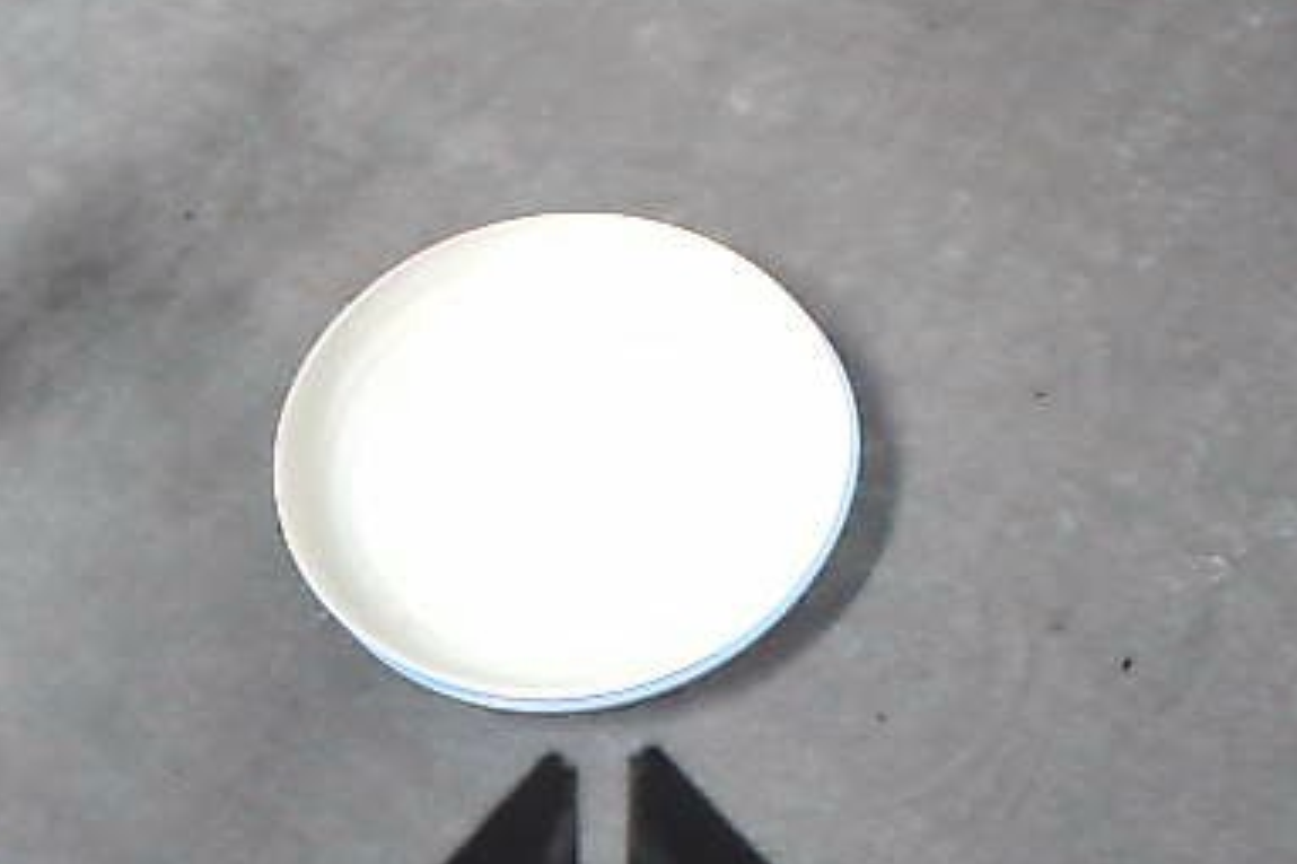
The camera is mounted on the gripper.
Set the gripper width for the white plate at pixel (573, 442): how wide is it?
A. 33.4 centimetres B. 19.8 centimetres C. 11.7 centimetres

B.

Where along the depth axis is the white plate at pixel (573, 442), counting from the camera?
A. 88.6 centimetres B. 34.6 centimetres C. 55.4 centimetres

C.

